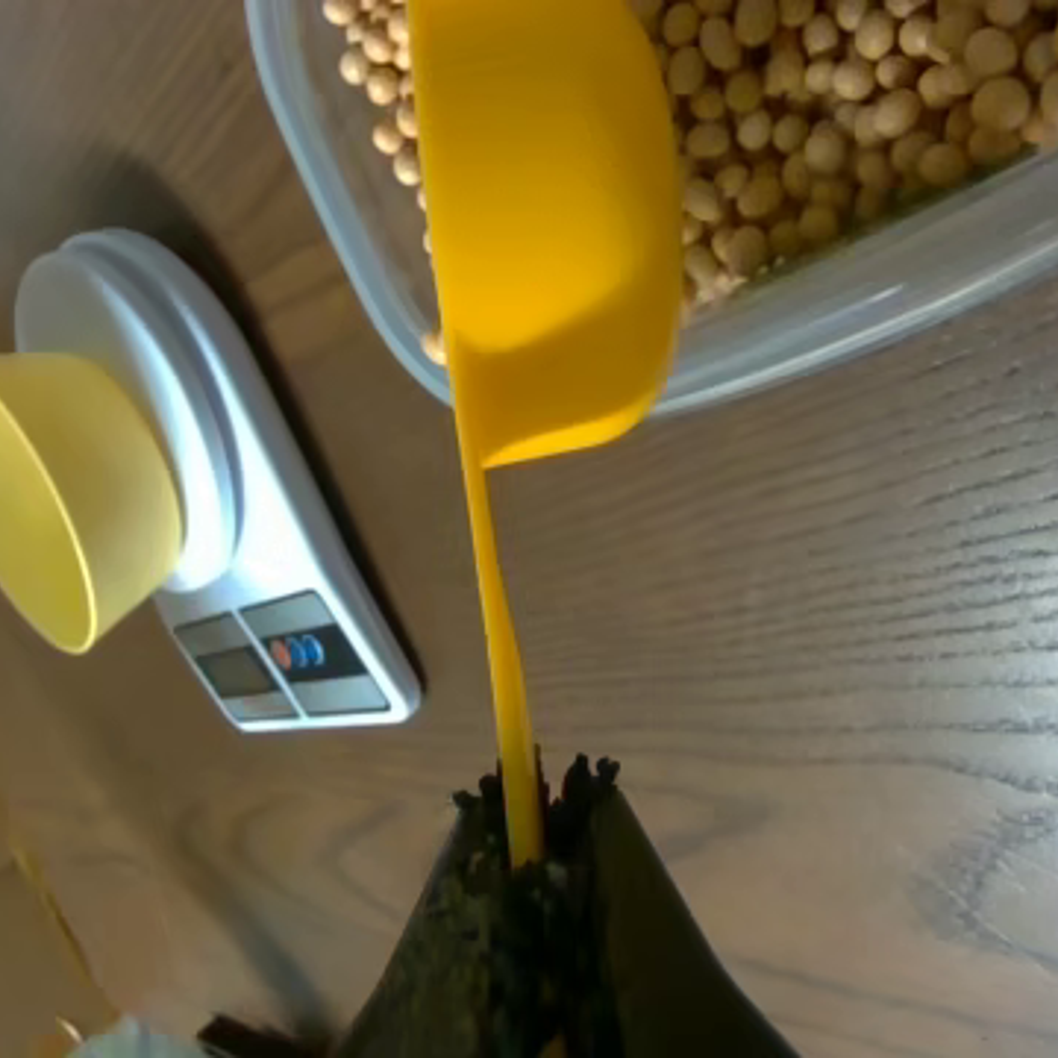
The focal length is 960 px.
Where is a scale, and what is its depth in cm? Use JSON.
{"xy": [263, 601], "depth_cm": 38.2}
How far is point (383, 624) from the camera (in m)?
0.358
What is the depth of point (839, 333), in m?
0.133
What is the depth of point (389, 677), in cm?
35.4
